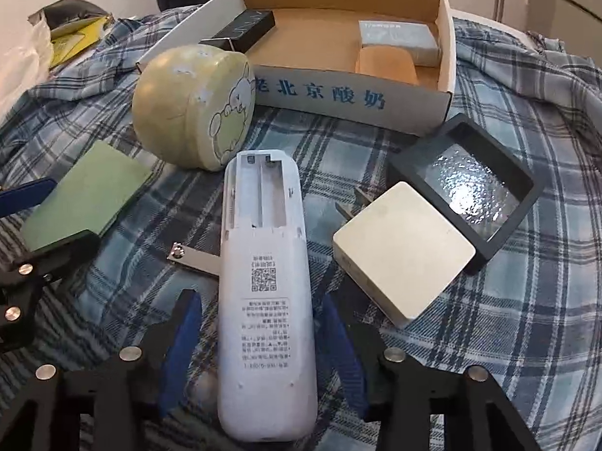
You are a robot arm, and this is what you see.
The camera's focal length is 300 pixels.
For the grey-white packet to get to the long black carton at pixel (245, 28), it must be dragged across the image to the left.
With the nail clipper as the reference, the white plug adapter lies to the right in the picture.
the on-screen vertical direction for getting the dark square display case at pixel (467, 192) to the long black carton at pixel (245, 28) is up
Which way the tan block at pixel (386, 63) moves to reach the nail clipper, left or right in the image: left.
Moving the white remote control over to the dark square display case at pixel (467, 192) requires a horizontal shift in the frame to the right.
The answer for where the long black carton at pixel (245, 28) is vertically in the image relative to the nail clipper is up.
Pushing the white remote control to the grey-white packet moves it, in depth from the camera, farther
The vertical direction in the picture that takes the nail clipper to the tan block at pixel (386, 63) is up.
